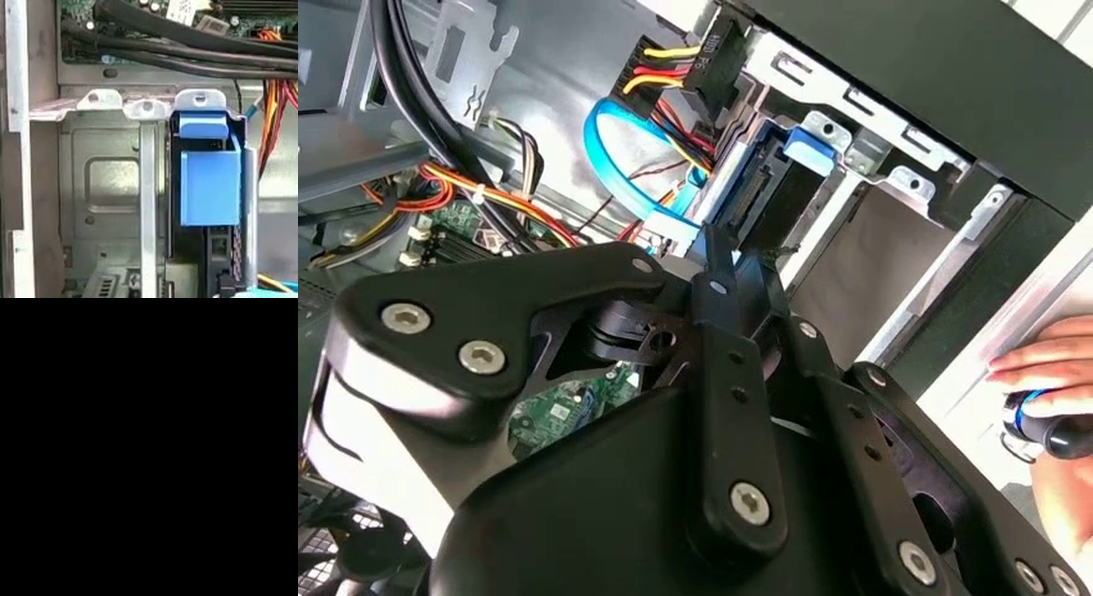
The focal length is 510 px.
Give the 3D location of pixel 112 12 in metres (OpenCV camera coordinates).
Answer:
(-0.017, -0.067, 0.248)

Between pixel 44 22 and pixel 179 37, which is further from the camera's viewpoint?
pixel 44 22

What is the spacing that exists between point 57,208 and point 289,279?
16.3 centimetres

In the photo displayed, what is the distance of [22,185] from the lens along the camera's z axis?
17.1cm

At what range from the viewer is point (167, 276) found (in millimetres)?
188

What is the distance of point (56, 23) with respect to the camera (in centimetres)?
30.9

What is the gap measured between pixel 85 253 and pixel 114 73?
119 mm

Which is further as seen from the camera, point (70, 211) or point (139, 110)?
point (70, 211)

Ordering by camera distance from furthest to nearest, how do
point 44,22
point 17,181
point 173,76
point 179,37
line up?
point 173,76 > point 44,22 > point 179,37 > point 17,181

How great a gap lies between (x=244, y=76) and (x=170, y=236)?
9.6cm

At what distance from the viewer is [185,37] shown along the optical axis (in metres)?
0.239

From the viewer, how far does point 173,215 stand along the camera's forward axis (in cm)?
18.3

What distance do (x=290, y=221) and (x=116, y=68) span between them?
0.507 ft

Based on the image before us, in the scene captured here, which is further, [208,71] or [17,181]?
[208,71]

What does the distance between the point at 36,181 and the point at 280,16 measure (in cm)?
17.2

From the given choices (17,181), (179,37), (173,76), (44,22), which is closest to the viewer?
(17,181)

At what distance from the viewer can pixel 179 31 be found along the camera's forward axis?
239mm

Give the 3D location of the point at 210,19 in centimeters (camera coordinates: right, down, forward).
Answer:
(3.0, -6.3, 24.3)

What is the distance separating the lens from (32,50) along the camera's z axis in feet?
0.884

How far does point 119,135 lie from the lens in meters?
0.334

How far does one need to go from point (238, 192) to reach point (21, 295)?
8.0 centimetres

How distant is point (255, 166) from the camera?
7.35 inches

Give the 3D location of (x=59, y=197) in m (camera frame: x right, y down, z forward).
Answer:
(-0.056, 0.031, 0.339)
